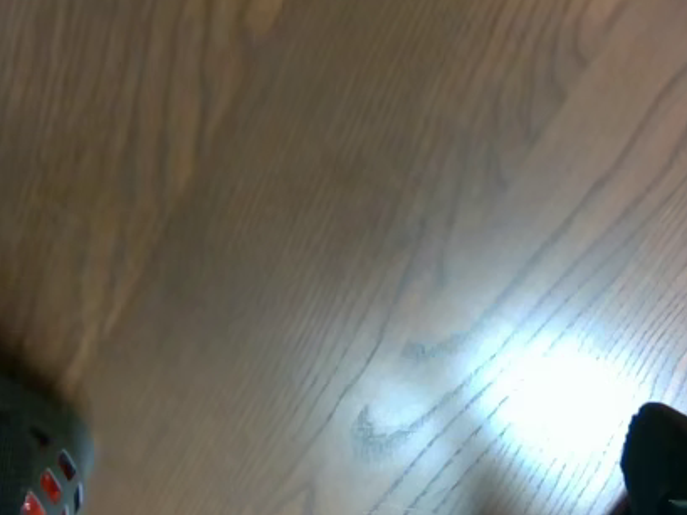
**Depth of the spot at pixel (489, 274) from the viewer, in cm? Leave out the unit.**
36.3

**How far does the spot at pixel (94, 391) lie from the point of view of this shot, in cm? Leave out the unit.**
38.6

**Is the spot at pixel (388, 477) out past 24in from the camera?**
no

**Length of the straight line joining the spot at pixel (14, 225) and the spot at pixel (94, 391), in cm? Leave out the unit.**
12.8

